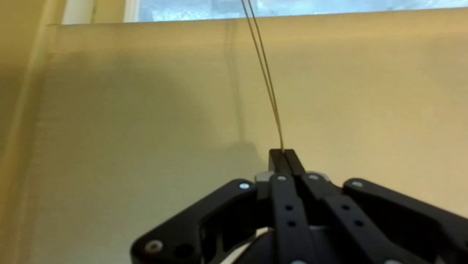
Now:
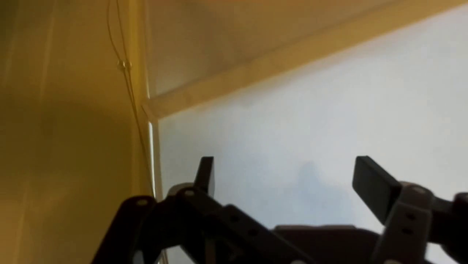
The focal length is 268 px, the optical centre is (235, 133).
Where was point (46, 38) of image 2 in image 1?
out of view
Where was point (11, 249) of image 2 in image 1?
out of view
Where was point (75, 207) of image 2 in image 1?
out of view
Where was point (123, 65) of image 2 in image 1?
out of view
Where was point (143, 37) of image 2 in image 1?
[19, 175]
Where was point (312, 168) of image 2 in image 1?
out of view
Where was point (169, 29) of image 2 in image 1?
[70, 176]
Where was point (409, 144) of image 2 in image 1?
out of view
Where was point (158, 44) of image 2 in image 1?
[42, 201]
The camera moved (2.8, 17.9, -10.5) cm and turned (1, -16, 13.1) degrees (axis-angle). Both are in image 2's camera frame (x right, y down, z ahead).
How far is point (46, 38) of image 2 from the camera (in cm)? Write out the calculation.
In image 1: out of view, so can't triangulate
Depth by eye ~ 40.1 cm
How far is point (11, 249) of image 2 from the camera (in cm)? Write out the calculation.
In image 1: out of view, so can't triangulate
Depth by eye ~ 29.5 cm
